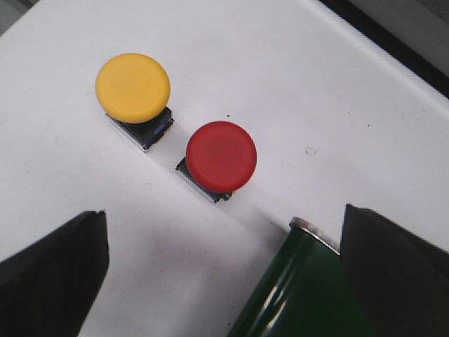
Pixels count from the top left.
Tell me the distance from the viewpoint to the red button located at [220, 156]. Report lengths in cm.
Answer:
18 centimeters.
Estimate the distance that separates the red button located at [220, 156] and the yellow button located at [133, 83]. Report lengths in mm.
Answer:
60 millimeters.
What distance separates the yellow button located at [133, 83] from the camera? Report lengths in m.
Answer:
0.18 meters.
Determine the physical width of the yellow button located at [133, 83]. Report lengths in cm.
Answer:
4 centimeters.
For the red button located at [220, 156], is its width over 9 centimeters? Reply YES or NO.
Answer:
NO.
